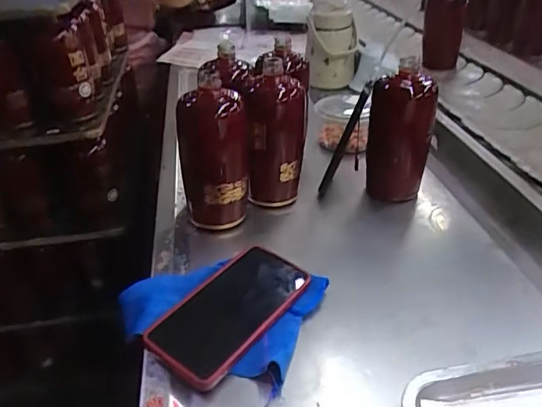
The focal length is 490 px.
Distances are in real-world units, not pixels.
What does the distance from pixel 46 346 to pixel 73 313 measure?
4.40 inches

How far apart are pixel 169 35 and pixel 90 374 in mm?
1037

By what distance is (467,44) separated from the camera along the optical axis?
1.41m

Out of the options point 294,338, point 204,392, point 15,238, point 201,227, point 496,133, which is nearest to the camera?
point 204,392

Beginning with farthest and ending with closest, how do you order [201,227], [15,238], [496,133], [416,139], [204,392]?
[15,238], [496,133], [416,139], [201,227], [204,392]

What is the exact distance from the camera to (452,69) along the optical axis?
45.70 inches

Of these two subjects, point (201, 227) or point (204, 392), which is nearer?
point (204, 392)

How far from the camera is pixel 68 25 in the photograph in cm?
83.0

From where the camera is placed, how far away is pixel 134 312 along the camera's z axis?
47.9 centimetres

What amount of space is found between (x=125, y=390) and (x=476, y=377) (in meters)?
0.95

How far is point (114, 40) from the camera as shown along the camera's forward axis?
1.19 meters

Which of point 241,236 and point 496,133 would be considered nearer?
point 241,236

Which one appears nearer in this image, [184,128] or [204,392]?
[204,392]

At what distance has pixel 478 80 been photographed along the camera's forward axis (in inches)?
42.74

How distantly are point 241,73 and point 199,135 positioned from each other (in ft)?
0.39

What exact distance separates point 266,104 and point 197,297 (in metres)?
0.27

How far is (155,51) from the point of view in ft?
4.69

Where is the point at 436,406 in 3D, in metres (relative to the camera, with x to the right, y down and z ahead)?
(0.133, 0.162, 0.396)

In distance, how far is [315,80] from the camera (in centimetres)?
114.6

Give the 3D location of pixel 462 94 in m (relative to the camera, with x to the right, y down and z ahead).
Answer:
(0.392, -0.222, 1.013)

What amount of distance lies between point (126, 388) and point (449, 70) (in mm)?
1057

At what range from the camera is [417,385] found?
408mm

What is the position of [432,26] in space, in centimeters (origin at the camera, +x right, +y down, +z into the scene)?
(35.7, -39.1, 109.5)
